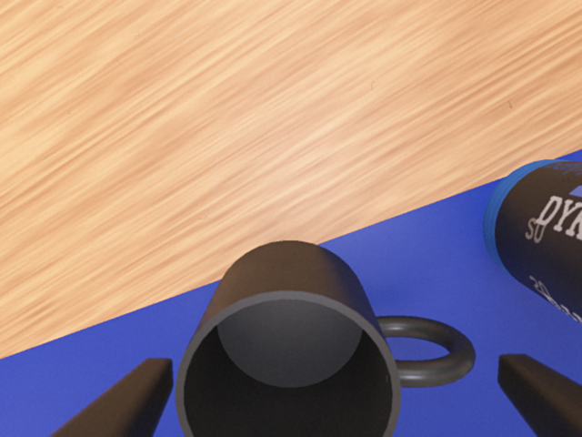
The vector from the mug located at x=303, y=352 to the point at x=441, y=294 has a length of 76 mm.
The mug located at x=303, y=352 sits 245 mm from the camera.
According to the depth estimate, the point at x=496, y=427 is 256 mm from the camera.
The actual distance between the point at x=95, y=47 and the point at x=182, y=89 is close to 44 mm.
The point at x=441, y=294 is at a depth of 244 mm.
